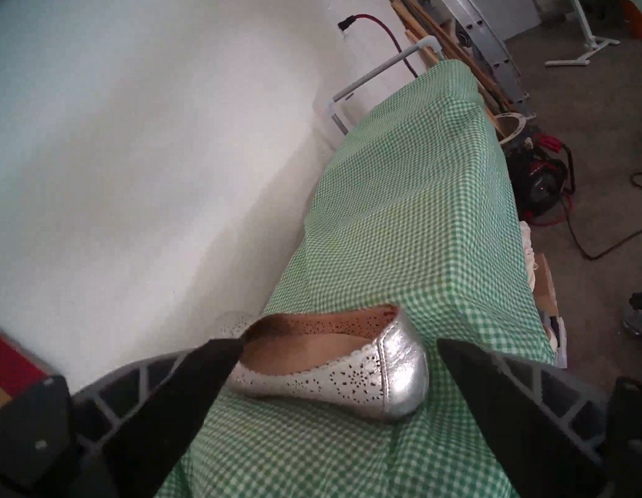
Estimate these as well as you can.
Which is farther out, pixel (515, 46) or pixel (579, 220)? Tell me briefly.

Of pixel (515, 46) and pixel (579, 220), the one sitting further away is pixel (515, 46).

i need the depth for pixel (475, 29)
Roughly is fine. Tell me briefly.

Pixel (475, 29) lies at roughly 162 cm from the camera.

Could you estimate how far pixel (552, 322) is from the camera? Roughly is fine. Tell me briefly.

Pixel (552, 322) sits 73 cm from the camera.

